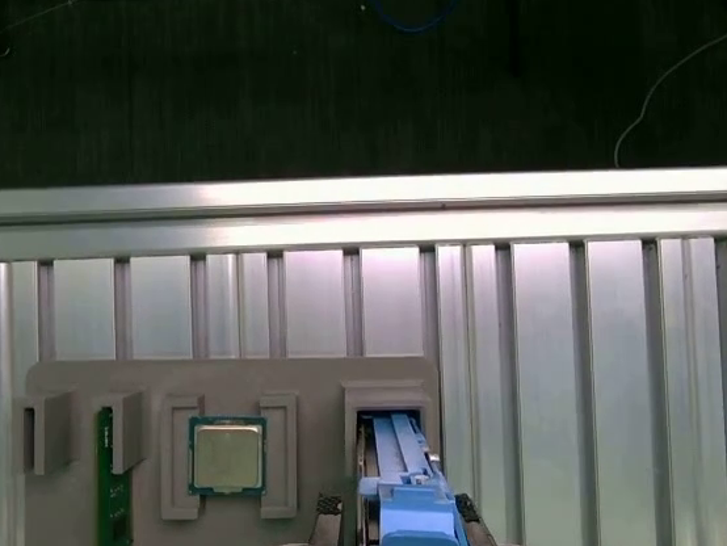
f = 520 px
- I'm trying to tell which is farther from the camera, pixel (496, 101) or pixel (238, 184).
- pixel (496, 101)
- What distance separates pixel (114, 122) from the camera (mm)?
- 1109 millimeters
- What's the additional depth of pixel (188, 179) compared with pixel (361, 235) (mm)?
- 835 millimeters
- which of pixel (557, 24) and pixel (242, 344) does the camera see from farther away
- pixel (557, 24)
- Give me the direct distance from pixel (361, 235) to pixel (242, 344). (in mm)
- 83 millimeters
